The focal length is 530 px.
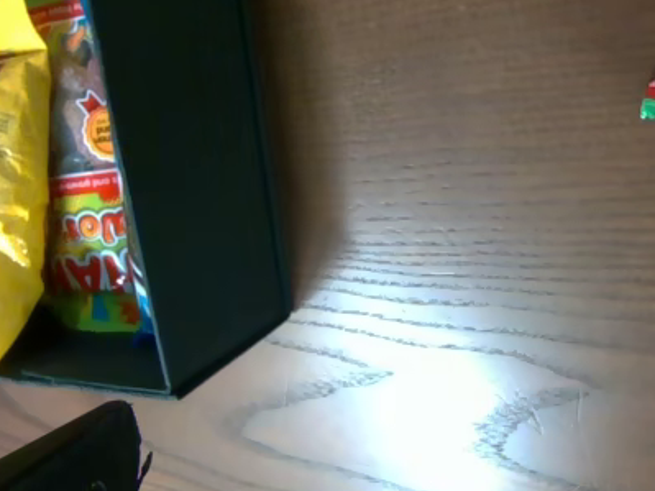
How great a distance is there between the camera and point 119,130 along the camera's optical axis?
0.172 meters

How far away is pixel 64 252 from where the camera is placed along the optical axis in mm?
271

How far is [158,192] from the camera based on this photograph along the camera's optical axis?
185mm

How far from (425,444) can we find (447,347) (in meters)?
0.052

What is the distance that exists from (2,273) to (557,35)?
24.6cm

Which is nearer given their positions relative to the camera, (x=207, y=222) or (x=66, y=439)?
(x=66, y=439)

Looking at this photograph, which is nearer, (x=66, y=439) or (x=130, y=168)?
(x=66, y=439)

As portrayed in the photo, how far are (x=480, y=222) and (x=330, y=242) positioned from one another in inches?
2.68

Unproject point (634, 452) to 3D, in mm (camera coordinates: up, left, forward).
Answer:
(-84, -125, 202)

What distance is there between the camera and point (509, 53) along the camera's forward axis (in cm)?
18.8

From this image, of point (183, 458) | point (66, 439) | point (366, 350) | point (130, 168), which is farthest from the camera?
point (183, 458)

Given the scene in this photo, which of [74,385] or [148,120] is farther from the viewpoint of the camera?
[74,385]

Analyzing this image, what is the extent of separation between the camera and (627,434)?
201 mm

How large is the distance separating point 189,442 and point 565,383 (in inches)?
8.34

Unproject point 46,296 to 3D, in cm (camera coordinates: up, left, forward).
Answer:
(-2.5, 13.5, 27.6)

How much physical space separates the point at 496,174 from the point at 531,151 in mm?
16

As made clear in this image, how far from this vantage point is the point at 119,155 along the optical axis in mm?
174

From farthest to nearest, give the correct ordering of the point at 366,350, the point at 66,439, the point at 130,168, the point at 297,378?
the point at 297,378 → the point at 366,350 → the point at 130,168 → the point at 66,439

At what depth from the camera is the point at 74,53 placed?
24.7 cm

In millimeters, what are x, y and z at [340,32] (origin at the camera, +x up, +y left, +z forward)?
(86, -6, 215)

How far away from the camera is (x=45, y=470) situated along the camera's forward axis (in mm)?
78

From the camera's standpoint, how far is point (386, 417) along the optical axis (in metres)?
0.250

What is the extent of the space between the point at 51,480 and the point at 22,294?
0.195m
